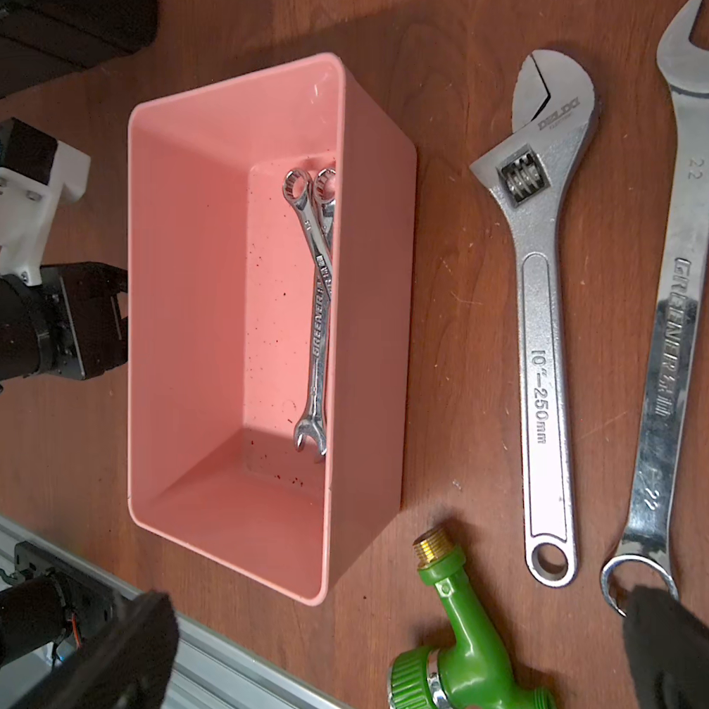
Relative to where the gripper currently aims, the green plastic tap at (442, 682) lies 0.017 metres right and 0.168 metres down.
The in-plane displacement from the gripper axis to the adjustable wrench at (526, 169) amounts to 0.055 metres right and 0.060 metres up.
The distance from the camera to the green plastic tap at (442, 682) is 0.250 metres.
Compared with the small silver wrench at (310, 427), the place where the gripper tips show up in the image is lower.
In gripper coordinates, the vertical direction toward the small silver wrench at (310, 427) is down.
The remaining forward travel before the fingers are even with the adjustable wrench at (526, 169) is 0.180 metres.
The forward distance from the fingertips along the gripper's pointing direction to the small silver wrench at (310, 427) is 0.200 metres.
